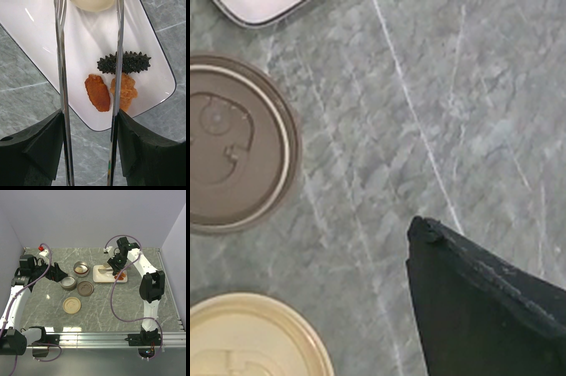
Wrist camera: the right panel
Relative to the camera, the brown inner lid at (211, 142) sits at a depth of 16.0 in.
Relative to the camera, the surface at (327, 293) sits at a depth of 17.0 in.
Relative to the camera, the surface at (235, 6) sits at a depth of 16.2 in.
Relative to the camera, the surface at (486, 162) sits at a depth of 20.6 in.
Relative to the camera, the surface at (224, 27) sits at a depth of 17.1 in.
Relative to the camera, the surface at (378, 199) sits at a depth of 18.4 in.
